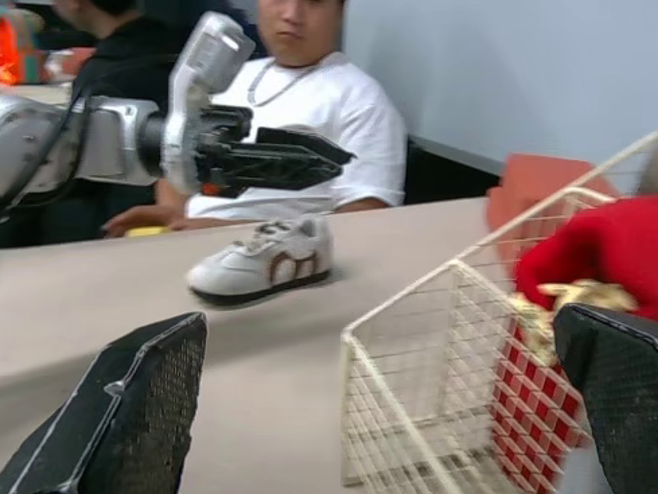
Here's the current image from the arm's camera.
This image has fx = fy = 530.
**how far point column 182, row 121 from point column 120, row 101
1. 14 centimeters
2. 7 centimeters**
2

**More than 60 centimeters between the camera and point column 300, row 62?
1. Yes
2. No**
1

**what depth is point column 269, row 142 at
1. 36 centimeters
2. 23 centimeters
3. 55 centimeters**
1

